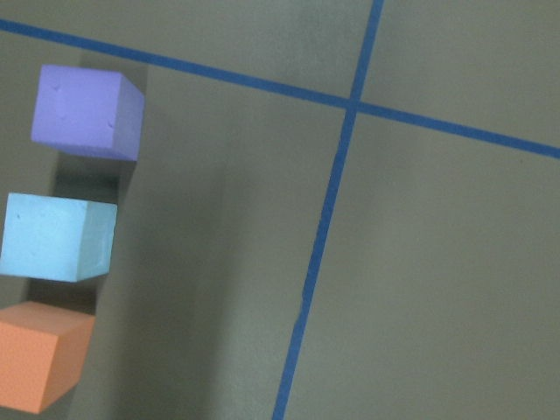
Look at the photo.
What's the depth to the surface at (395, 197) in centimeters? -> 37.2 centimeters
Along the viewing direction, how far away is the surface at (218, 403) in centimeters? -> 36.2 centimeters
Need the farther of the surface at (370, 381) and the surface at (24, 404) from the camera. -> the surface at (370, 381)
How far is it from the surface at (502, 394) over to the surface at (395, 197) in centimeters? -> 20.6 centimeters
